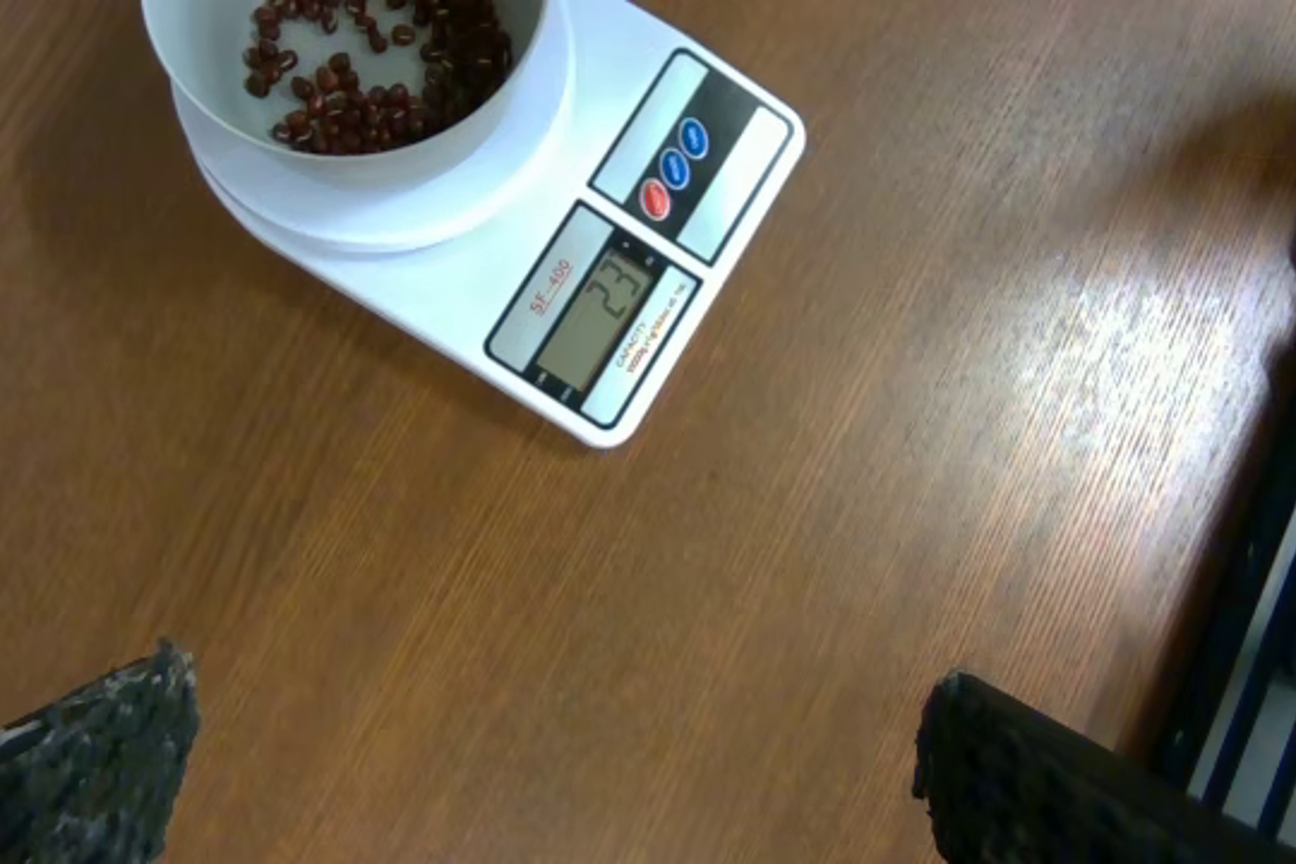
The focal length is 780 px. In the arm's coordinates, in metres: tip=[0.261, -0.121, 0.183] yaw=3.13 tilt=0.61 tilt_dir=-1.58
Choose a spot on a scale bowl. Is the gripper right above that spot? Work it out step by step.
Scale bowl: at (202, 34)
Where the gripper would land: (568, 606)
Error right in the image ≈ -0.117 m
Error up in the image ≈ 0.182 m
Image right, in the arm's axes = (cos(yaw), sin(yaw)) = (cos(3.13), sin(3.13)) = (-1.000, 0.012)
Image up, in the arm's axes = (-sin(yaw), cos(yaw)) = (-0.012, -1.000)
Move = error right · image right + error up · image up = -0.117 · (-1.000, 0.012) + 0.182 · (-0.012, -1.000) = (0.115, -0.183) m
New position = tip + move = (0.261, -0.121) + (0.115, -0.183) = (0.376, -0.304) m
Length of the move = √(0.115² + (-0.183)²) = 0.216 m
Lined up (within 0.02 m)? 0.216 ≥ 0.02, so no
